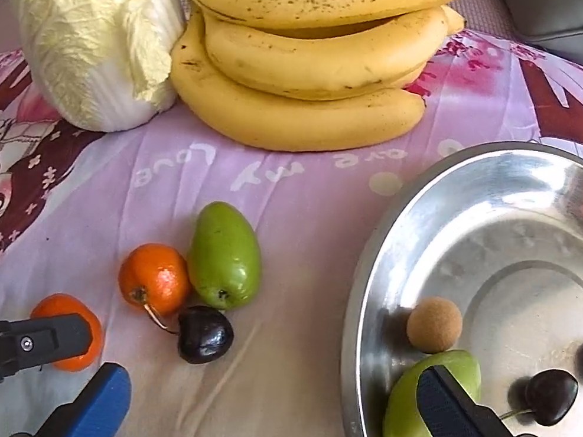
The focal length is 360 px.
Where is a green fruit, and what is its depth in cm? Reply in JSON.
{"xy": [224, 256], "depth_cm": 16.7}
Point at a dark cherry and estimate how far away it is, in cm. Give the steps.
Location: (205, 334)
Edge pixels: (178, 334), (234, 334)
Apparent span = 234 - 178 = 56 px
Real span ≈ 2.6 cm
Depth = focal length * real span / apparent span = 360 * 2.6 / 56 = 16.7 cm
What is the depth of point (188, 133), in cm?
23.5
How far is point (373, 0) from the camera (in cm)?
16.2
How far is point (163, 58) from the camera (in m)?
0.165
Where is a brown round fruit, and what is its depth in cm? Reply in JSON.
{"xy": [434, 325], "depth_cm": 14.8}
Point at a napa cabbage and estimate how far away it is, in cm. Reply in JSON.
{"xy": [93, 23], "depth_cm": 14.7}
